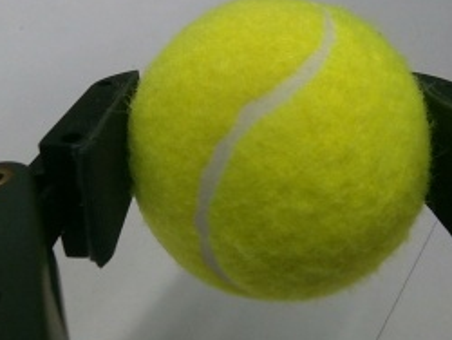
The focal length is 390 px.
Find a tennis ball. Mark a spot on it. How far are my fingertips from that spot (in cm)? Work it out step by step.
Where the fingertips would meet: pixel (263, 116), depth ≈ 10.8 cm
Tennis ball: pixel (279, 129), depth ≈ 7.3 cm
Ahead = object depth - fingertip depth = 7.3 - 10.8 = -3.5 cm
Right of the fingertips ≈ 0.1 cm
Down from the fingertips ≈ 0.4 cm
Straight-line distance = sqrt(ahead^2 + right^2 + down^2) = sqrt((-3.5)^2 + 0.1^2 + 0.4^2) = 3.5 cm
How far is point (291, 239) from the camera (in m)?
0.075
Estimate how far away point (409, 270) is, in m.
0.191
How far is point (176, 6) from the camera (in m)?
0.268
